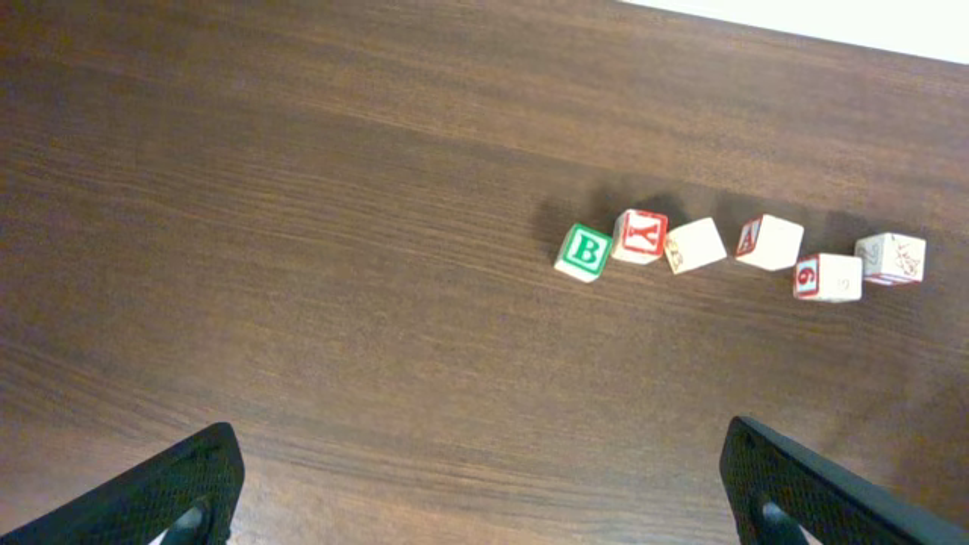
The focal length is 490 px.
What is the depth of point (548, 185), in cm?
38.9
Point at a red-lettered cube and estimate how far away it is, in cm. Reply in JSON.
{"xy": [638, 233], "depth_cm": 35.1}
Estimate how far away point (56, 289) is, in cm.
37.4
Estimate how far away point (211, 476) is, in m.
0.09
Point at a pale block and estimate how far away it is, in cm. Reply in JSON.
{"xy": [768, 247], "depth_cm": 35.2}
